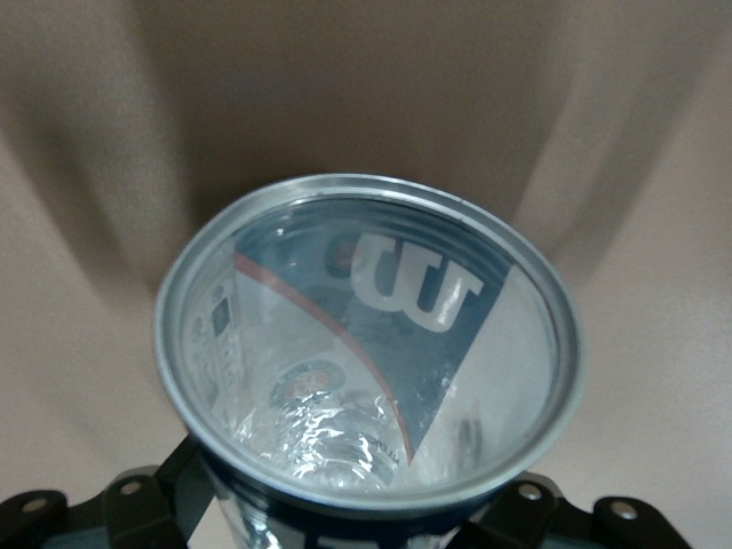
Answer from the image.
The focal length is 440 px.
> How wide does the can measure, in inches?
3.4 inches
